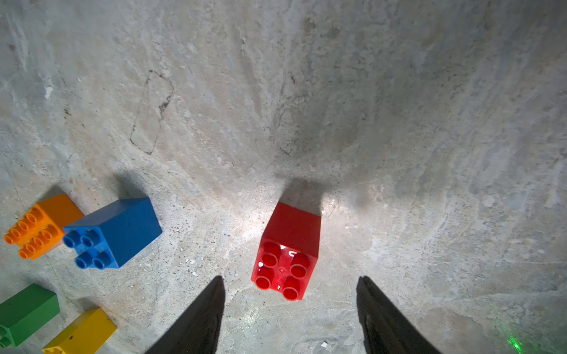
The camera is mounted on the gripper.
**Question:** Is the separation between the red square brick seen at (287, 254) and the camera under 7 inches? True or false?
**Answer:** True.

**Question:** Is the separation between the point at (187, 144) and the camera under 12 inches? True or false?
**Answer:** True.

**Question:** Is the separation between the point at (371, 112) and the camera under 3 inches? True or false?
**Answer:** False.

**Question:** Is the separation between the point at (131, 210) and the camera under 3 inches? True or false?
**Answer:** False.

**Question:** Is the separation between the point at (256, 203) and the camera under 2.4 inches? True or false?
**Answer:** False.

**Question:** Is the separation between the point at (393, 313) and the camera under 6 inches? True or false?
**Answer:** True.

